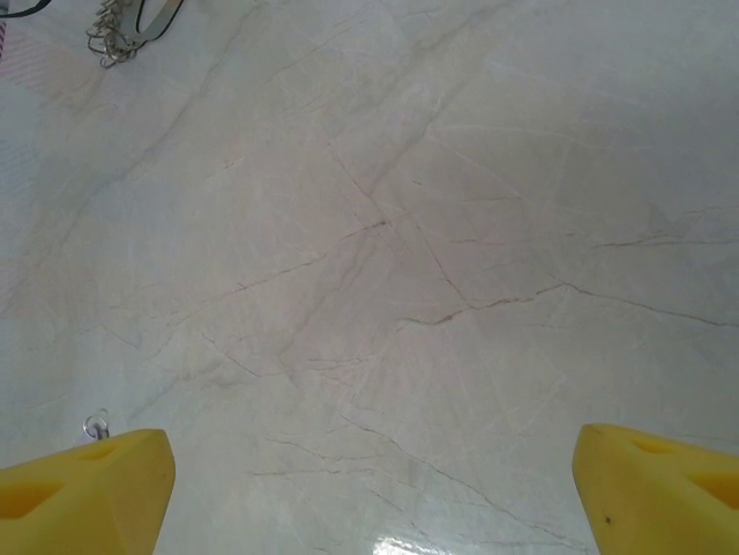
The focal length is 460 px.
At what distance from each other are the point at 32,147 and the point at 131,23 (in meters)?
0.203

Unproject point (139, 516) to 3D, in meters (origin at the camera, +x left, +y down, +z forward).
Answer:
(0.041, 0.043, 0.082)

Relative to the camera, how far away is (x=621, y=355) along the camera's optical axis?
0.477 ft

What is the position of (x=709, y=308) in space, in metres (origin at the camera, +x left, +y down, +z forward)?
(-0.103, 0.009, 0.134)

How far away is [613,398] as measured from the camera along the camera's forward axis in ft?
0.476

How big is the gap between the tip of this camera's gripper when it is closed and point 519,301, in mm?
97

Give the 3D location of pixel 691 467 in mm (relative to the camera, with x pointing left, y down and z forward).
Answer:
(-52, 30, 71)

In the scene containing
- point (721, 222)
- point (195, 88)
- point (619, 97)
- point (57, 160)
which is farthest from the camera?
point (57, 160)

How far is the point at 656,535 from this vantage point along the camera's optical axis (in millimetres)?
69

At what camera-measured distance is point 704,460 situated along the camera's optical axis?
7.3cm

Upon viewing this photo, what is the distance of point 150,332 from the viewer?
30.6 cm

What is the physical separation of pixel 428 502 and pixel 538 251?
0.105 meters

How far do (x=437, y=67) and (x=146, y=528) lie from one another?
0.198 meters

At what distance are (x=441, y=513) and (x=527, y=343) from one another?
73 millimetres

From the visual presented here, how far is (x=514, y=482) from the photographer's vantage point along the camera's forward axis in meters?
0.159

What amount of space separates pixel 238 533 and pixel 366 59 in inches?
9.88

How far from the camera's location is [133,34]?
0.386m

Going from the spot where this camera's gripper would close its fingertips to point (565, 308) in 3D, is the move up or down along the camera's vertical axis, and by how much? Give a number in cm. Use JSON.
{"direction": "up", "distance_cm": 2.5}

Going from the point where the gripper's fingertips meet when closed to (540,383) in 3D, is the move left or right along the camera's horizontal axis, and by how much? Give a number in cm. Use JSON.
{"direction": "right", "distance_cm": 6.1}

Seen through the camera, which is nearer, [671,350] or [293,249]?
[671,350]

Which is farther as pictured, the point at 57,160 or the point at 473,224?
the point at 57,160

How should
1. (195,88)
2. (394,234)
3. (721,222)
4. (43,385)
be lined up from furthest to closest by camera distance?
(43,385) → (195,88) → (394,234) → (721,222)

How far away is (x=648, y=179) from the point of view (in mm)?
148

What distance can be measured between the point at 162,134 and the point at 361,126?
188 millimetres

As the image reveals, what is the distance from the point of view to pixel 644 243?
146 millimetres

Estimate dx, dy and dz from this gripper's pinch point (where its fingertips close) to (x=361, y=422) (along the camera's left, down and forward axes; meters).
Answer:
(0.002, 0.028, 0.106)

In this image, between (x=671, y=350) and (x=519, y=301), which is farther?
(x=519, y=301)
